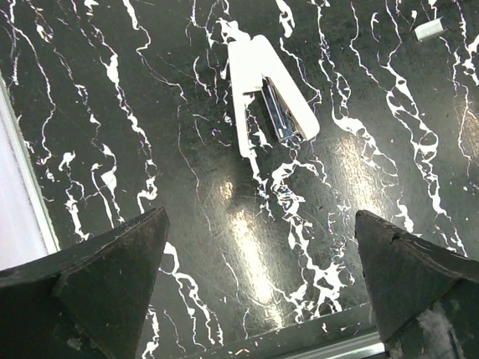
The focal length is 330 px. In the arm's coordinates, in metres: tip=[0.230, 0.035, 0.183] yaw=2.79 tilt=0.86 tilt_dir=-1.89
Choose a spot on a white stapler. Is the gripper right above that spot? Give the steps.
White stapler: pixel (257, 68)
Spot straight below the gripper: (268, 195)
Error right in the picture: about -0.011 m
Error up in the picture: about 0.116 m
Picture right, in the arm's axes = (cos(yaw), sin(yaw)) = (cos(2.79), sin(2.79)) = (-0.939, 0.344)
Picture up, in the arm's axes = (-sin(yaw), cos(yaw)) = (-0.344, -0.939)
Move = error right * picture right + error up * picture up = -0.011 * (-0.939, 0.344) + 0.116 * (-0.344, -0.939) = (-0.030, -0.113) m
New position = tip + move = (0.230, 0.035) + (-0.030, -0.113) = (0.200, -0.078) m
Distance to move = sqrt((-0.030)^2 + (-0.113)^2) = 0.117 m
Lined up (within 0.02 m)? 0.117 >= 0.02, so no
